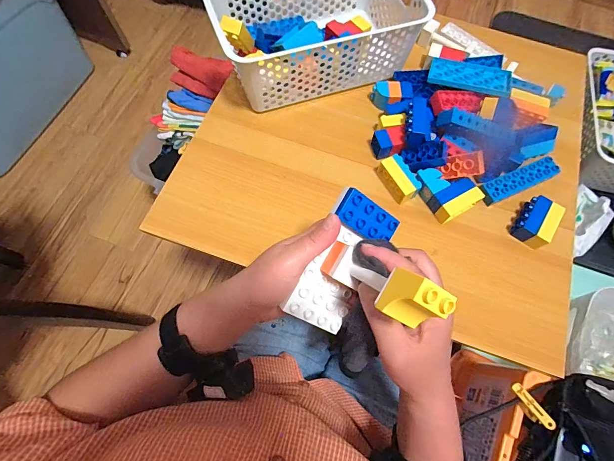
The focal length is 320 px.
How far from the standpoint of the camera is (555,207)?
443mm

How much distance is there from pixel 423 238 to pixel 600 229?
1.438 ft

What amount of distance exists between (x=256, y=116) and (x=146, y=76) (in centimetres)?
94.5

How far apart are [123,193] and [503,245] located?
1.05 metres

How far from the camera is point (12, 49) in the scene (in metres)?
0.95

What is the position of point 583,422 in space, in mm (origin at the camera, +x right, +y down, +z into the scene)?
(347, 241, 379)

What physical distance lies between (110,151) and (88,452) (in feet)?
3.56

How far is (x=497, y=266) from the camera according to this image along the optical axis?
0.44m

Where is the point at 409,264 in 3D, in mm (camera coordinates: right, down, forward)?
(84, 28, 257)

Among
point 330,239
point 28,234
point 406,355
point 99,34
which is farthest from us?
point 99,34

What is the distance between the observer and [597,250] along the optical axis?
68.9 cm

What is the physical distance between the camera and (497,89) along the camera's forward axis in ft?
1.66

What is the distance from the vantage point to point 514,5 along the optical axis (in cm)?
145.4

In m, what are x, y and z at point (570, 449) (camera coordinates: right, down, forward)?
(0.331, 0.274, 0.378)

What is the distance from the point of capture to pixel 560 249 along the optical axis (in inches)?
17.52

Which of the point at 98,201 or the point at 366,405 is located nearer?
the point at 366,405

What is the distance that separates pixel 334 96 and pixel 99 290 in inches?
32.94

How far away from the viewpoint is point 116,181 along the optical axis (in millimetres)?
1058

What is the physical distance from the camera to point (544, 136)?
48.2 cm

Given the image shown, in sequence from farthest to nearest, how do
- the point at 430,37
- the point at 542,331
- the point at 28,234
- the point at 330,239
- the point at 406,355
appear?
the point at 28,234 → the point at 430,37 → the point at 542,331 → the point at 330,239 → the point at 406,355

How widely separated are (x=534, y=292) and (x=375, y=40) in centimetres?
42.4

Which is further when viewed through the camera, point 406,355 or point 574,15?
point 574,15

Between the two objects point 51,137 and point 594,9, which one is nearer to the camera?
point 51,137
